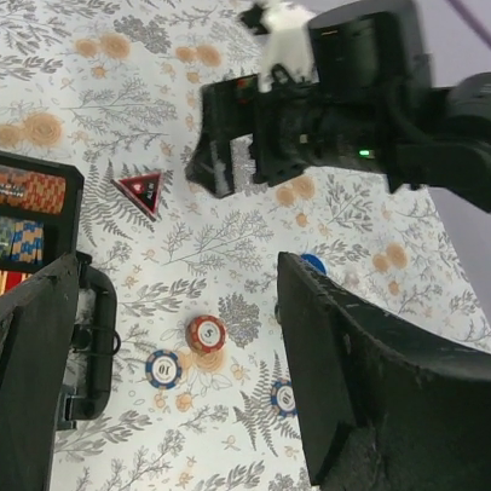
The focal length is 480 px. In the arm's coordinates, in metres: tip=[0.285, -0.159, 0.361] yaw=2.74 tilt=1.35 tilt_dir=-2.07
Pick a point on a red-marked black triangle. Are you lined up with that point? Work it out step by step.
Red-marked black triangle: pixel (142, 190)
Where the gripper would land if lowered straight down: (25, 382)
Offset right in the image: about 0.100 m
Offset up in the image: about 0.216 m
Image right, in the arm's axes = (cos(yaw), sin(yaw)) = (cos(2.74), sin(2.74)) = (-0.920, 0.391)
Image up, in the arm's axes = (-sin(yaw), cos(yaw)) = (-0.391, -0.920)
Move = offset right * image right + offset up * image up = 0.100 * (-0.920, 0.391) + 0.216 * (-0.391, -0.920) = (-0.176, -0.160) m
New position = tip + move = (0.285, -0.159) + (-0.176, -0.160) = (0.109, -0.319) m
Distance to move = sqrt((-0.176)^2 + (-0.160)^2) = 0.238 m
Lined up (within 0.02 m)? 0.238 >= 0.02, so no
